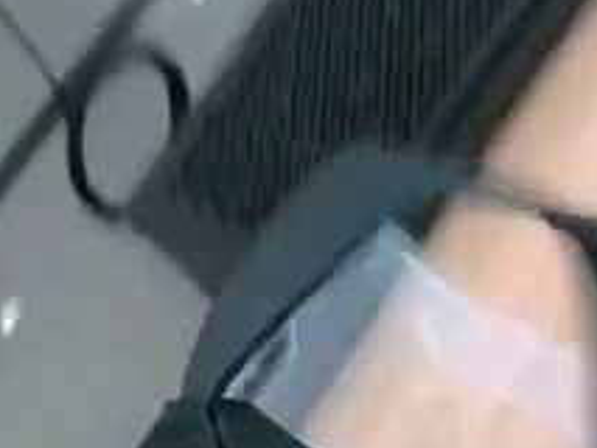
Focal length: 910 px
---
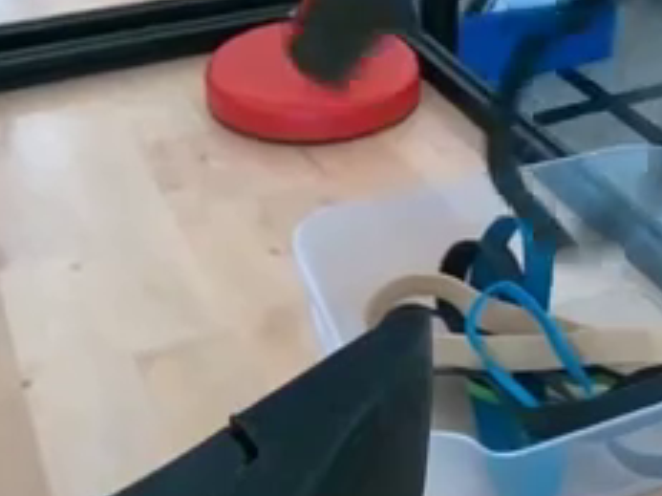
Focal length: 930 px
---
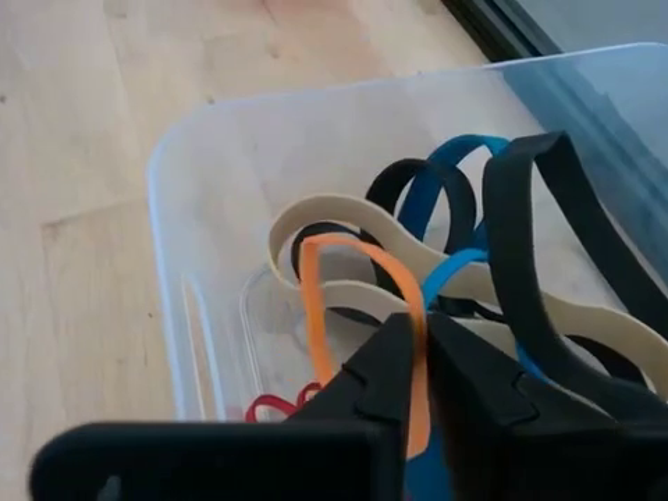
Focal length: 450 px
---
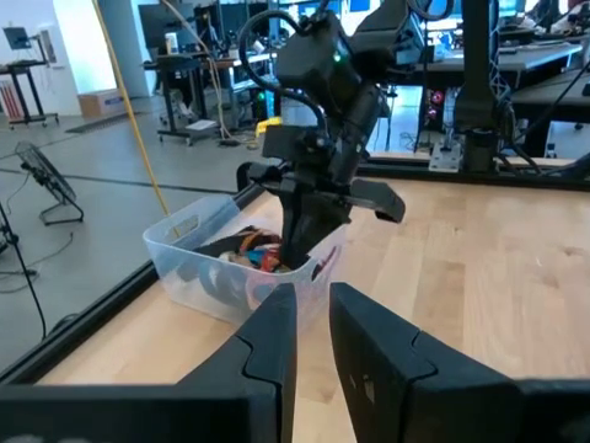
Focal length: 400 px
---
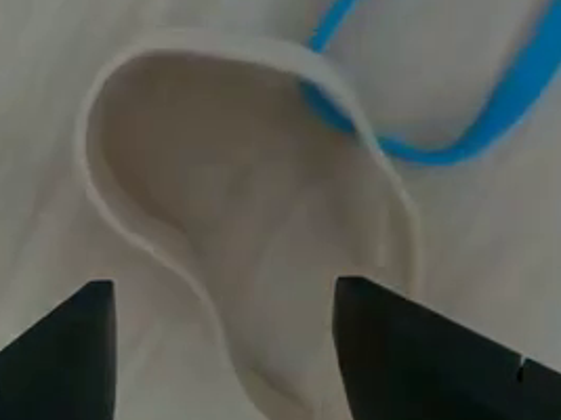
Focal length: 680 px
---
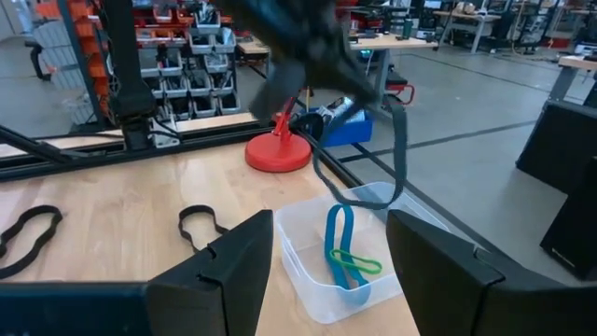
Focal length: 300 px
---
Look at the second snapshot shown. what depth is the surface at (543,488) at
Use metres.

0.35 m

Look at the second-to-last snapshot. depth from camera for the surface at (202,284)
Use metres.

0.13 m

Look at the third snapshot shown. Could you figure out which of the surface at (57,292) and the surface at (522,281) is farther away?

The surface at (57,292)

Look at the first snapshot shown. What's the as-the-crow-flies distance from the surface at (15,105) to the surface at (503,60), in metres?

1.50 m

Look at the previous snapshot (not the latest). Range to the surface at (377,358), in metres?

0.09 m

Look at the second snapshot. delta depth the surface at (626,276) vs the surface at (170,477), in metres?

0.40 m

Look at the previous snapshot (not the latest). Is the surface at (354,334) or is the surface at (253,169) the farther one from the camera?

The surface at (253,169)

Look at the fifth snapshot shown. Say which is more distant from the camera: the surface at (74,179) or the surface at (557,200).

The surface at (557,200)

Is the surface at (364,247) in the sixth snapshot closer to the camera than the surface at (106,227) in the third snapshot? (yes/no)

No

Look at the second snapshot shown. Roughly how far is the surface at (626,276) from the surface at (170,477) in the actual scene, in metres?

0.44 m

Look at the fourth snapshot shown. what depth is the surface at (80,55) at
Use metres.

5.35 m

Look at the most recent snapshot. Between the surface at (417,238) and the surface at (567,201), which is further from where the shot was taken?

The surface at (567,201)

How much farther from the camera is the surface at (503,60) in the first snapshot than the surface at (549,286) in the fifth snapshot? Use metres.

0.25 m

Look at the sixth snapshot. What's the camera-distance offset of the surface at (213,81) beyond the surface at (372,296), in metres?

1.87 m

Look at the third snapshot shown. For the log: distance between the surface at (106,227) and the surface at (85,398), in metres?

0.07 m

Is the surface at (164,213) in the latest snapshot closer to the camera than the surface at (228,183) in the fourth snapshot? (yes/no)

Yes

